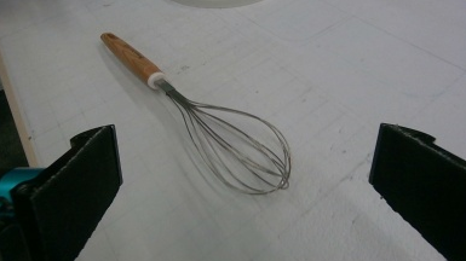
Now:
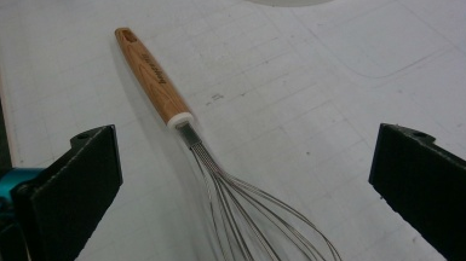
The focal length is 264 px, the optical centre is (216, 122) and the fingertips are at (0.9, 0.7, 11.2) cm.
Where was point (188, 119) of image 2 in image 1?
[163, 76]
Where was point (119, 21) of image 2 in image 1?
[103, 31]
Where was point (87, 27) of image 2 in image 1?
[78, 38]
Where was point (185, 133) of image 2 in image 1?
[162, 86]
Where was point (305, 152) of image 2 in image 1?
[255, 91]
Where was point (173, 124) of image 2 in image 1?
[152, 80]
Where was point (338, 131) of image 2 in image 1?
[277, 75]
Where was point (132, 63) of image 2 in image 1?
[116, 51]
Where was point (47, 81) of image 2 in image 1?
[49, 77]
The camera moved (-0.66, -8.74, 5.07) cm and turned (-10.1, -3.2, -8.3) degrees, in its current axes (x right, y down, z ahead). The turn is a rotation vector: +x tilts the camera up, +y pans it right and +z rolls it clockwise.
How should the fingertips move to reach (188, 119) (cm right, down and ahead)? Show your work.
Match in image 1: (163, 76)
Lens distortion: small
Corrected for the turn = (163, 76) rotated by (10.1, 3.2, 8.3) degrees = (187, 20)
Shift in y = 20 - 119 = -99 px
Pixels from centre = 20 - 122 = -102 px
Depth = (focal length · move down - pixels from centre · move ahead) / shift = (264 · (-8.74) - (-102) · 5.07) / (-99) = (-2307.36 - (-517.14)) / (-99) = -1790.22 / (-99) = 18.1 cm
Right of the camera = (x - centre x) · depth / focal length = (188 - 216) · 18.1 / 264 = -1.9 cm
Down from the camera = (y - centre y) · depth / focal length = (119 - 122) · 18.1 / 264 = -0.2 cm
From the fingertips = (right, down, depth) - fingertips = (-1.9, -0.2, 18.1) - (0.9, 0.7, 11.2) = (-2.8, -0.9, 6.9) cm
Between the fingers? no
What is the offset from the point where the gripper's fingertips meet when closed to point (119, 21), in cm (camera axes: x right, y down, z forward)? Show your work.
Match in image 1: (103, 31)
Lens distortion: small
Corrected for the turn = (103, 31) rotated by (10.1, 3.2, 8.3) degrees = (130, -38)
Shift in y = -38 - 21 = -59 px
Pixels from centre = -38 - 122 = -160 px
Depth = (focal length · move down - pixels from centre · move ahead) / shift = (264 · (-8.74) - (-160) · 5.07) / (-59) = (-2307.36 - (-811.2)) / (-59) = -1496.16 / (-59) = 25.4 cm
Right of the camera ≈ -9.4 cm
Down from the camera ≈ -9.9 cm
From the fingertips = (right, down, depth) - fingertips = (-9.4, -9.9, 25.4) - (0.9, 0.7, 11.2) = (-10.3, -10.6, 14.2) cm
Between the fingers? no
